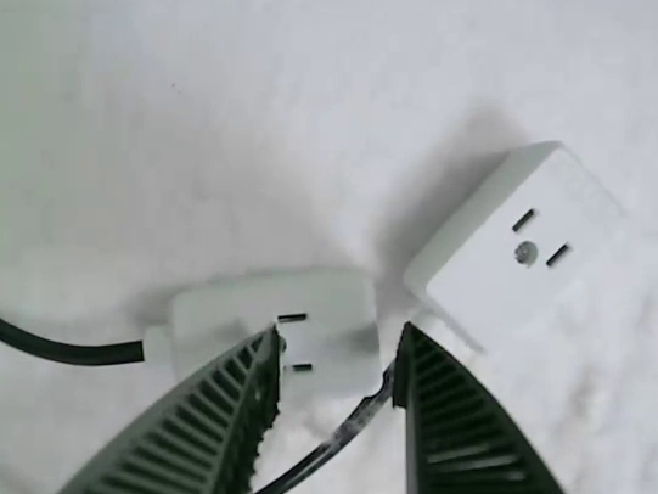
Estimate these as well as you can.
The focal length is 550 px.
[request] Distance, the point at (238, 292) to the corded socket at (276, 308) (inches)? Just the number.
[reply] 0.4
[request] How much distance separates the camera from the corded socket at (276, 308) (inches)? Just the number.
[reply] 4.9
[request] the depth at the point at (89, 275) (inches)? Just the number.
[reply] 5.3
[request] Measure the straight-line distance from the point at (89, 275) to the point at (596, 291). I need it in inches. Just the number.
[reply] 5.1
[request] Compute the depth of the point at (238, 292) in camera coordinates. I need it in inches. Just the number.
[reply] 4.9
